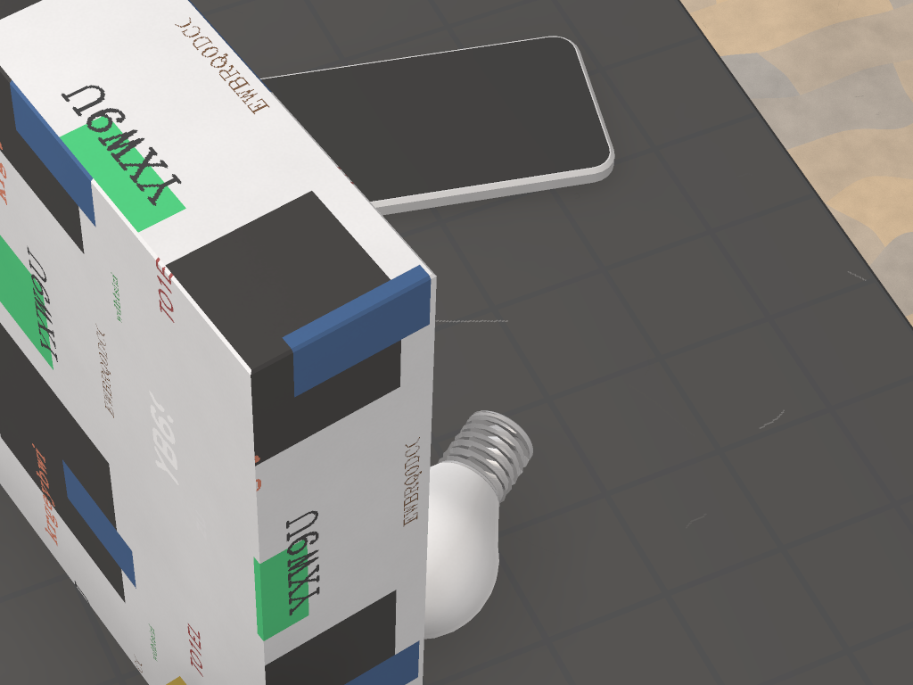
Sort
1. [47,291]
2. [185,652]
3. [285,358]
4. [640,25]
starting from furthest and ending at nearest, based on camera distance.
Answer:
[640,25]
[185,652]
[47,291]
[285,358]

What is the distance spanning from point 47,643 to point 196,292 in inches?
10.46

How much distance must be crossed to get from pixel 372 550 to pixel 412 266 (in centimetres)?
11.2

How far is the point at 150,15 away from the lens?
78.5cm

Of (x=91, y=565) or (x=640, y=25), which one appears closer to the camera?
(x=91, y=565)

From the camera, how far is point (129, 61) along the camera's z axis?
2.541 ft

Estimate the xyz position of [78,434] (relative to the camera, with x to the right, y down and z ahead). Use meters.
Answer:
(-0.115, 0.028, 0.876)

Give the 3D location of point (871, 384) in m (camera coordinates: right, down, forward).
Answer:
(0.149, 0.015, 1.032)

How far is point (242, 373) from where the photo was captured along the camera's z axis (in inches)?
28.20

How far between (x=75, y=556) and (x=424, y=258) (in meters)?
0.19

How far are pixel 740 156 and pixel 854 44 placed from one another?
4.125ft

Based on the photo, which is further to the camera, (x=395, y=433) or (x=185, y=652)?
(x=185, y=652)

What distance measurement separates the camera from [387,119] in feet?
3.59

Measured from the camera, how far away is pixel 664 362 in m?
1.04

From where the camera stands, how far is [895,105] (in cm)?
228.5

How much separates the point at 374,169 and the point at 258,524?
1.096 feet

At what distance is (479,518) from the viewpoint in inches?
36.95

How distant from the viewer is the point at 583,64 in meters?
1.11

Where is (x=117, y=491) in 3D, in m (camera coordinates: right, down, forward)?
(-0.103, 0.045, 0.869)

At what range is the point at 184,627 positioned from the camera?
2.874ft

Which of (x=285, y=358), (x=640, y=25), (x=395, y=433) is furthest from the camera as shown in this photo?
(x=640, y=25)

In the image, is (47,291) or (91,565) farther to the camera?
(91,565)

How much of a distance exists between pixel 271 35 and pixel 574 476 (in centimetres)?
23.8
